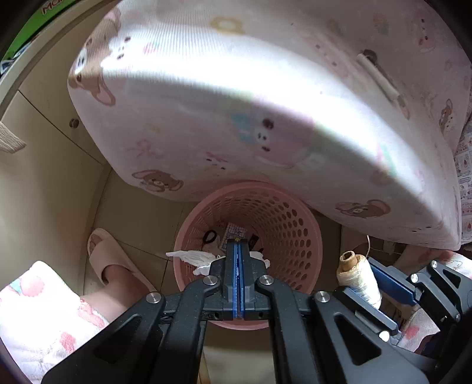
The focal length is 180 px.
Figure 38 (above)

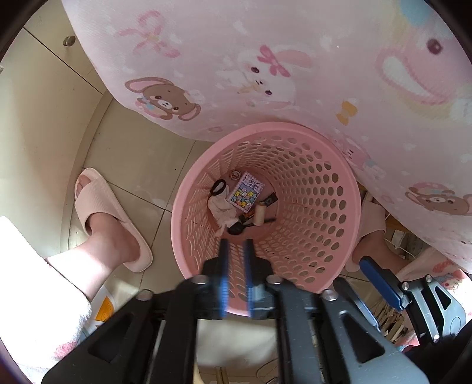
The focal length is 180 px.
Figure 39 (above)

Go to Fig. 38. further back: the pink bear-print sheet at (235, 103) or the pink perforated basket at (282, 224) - The pink perforated basket
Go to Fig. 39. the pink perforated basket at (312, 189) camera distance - 29.2 cm
